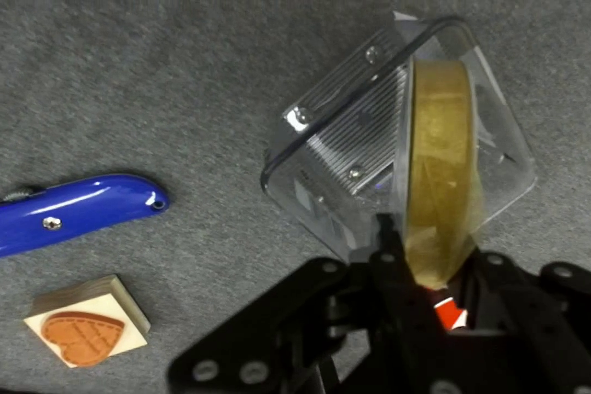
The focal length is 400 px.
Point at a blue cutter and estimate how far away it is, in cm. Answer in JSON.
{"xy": [50, 215], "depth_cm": 21.9}
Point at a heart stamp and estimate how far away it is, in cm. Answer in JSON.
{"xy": [84, 332], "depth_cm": 25.5}
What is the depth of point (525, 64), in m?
0.26
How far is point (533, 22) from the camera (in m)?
0.24
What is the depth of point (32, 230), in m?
0.22
